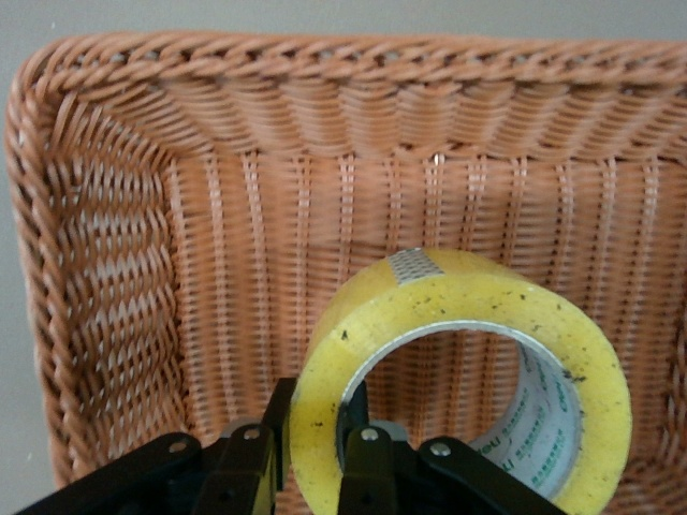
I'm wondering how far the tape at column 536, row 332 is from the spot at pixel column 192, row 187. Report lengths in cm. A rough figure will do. 17 cm
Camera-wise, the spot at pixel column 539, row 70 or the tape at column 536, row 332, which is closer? the tape at column 536, row 332
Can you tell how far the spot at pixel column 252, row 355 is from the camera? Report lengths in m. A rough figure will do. 0.23 m
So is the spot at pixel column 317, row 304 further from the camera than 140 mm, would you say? yes
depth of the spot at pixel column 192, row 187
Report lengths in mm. 214 mm
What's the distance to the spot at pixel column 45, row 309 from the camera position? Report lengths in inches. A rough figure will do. 7 in
